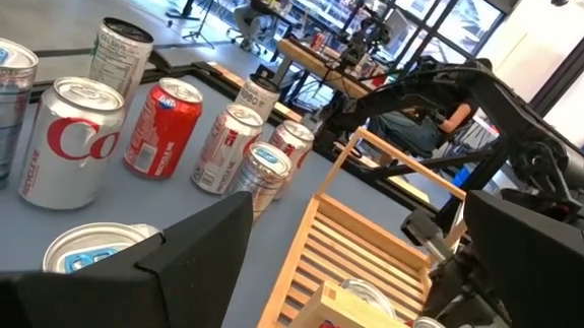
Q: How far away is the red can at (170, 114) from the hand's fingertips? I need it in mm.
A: 337mm
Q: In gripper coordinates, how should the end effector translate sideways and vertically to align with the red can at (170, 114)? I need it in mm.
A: left: 195mm / down: 36mm
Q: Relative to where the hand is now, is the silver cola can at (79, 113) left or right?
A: left
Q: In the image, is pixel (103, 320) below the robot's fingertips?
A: yes
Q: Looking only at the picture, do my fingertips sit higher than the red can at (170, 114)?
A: no
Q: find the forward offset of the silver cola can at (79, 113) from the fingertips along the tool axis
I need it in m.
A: 0.180m
